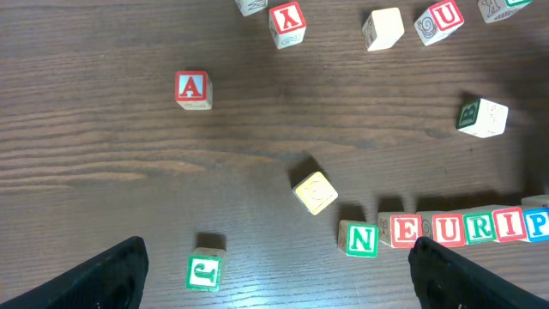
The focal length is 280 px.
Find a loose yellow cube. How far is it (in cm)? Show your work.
Location: (315, 193)
Endpoints: (304, 178), (326, 206)
Span in pixels = √((326 - 304)² + (206 - 178)²) = 36 px
True span ≈ 3.3 cm
Distance = focal length · true span / span in pixels = 280 · 3.3 / 36 = 25.7 cm
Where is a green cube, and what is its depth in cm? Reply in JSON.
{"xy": [204, 272], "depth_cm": 24.8}
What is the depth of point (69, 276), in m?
0.067
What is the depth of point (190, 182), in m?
0.286
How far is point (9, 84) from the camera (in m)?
0.290
